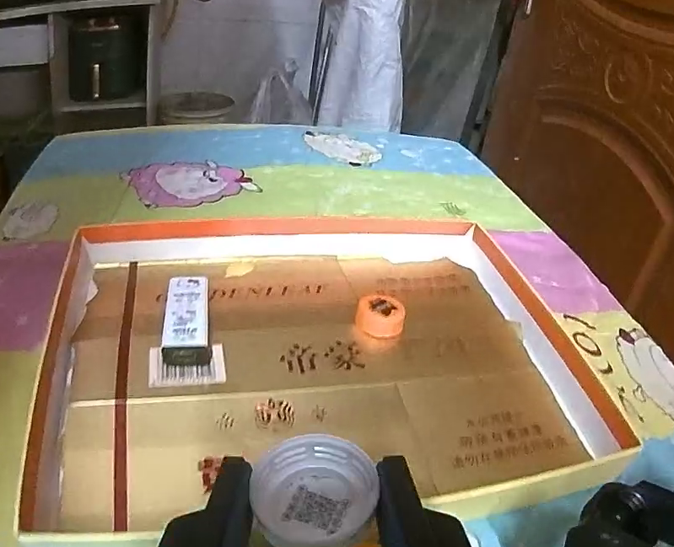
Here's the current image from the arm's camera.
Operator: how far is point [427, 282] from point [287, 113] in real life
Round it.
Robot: Estimated: 109 cm.
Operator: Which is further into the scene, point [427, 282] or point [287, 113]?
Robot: The farther one is point [287, 113].
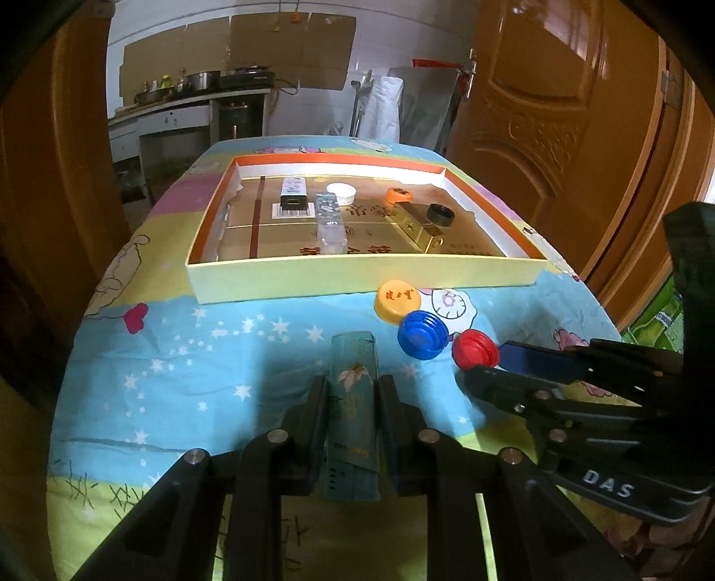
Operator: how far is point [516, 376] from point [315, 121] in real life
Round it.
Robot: Estimated: 212 cm.
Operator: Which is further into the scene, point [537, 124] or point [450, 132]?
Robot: The farther one is point [450, 132].
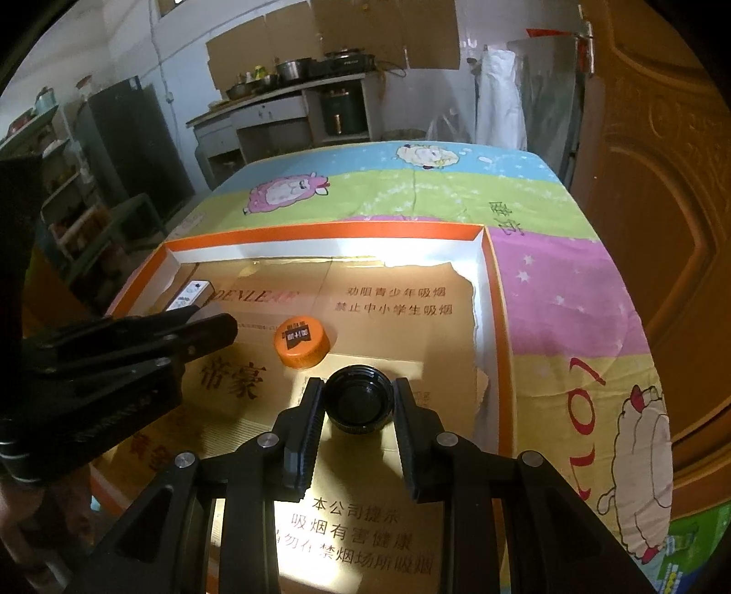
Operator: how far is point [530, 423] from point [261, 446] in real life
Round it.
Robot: Estimated: 12 cm.
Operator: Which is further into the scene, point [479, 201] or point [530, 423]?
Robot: The farther one is point [479, 201].
